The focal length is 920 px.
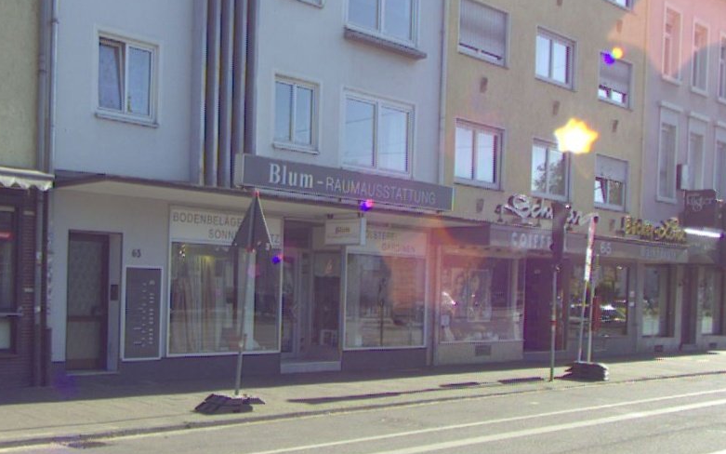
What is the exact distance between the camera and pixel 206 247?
17.0 m

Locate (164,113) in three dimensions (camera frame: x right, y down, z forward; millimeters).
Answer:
(-3377, -1861, 15547)

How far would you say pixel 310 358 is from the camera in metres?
18.8

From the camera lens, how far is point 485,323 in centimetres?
2766

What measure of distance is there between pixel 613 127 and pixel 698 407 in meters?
14.6

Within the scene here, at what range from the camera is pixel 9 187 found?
517 inches

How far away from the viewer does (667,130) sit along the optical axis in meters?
31.6

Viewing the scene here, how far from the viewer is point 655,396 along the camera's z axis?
16456mm

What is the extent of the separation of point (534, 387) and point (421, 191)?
4170 mm

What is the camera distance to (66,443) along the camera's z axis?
9.48 meters

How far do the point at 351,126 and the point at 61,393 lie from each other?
476 inches

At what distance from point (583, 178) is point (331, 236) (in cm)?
1113

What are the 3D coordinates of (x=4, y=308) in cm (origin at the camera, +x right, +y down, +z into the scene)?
(-519, 111, 1273)

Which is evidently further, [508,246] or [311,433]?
[508,246]

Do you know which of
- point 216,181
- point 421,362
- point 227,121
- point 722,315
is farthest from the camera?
point 722,315

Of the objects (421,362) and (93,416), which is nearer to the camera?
(93,416)

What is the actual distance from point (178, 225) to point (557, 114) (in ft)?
43.6

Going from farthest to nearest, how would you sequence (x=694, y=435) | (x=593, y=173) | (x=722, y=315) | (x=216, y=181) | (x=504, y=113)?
(x=722, y=315)
(x=593, y=173)
(x=504, y=113)
(x=216, y=181)
(x=694, y=435)

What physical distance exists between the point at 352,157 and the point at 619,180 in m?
12.7

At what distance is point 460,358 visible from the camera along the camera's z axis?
2224 cm

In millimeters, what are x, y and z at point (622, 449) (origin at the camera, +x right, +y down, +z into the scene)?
(2682, 2290, 10387)

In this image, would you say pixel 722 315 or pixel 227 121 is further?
pixel 722 315

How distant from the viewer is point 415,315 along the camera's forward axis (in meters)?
21.4
